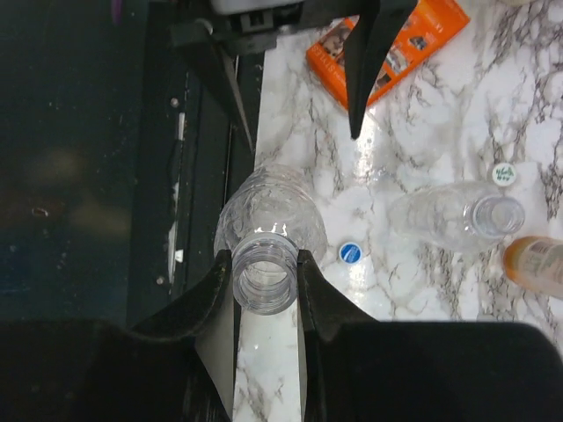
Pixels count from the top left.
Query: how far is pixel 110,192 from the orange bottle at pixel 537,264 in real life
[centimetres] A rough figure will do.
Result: 52
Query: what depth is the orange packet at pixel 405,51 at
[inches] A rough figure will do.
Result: 16
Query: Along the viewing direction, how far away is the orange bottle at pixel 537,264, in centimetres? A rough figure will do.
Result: 36
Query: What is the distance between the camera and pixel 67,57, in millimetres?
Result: 474
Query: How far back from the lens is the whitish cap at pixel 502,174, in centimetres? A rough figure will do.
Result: 42
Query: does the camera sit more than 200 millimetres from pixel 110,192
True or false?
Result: True.
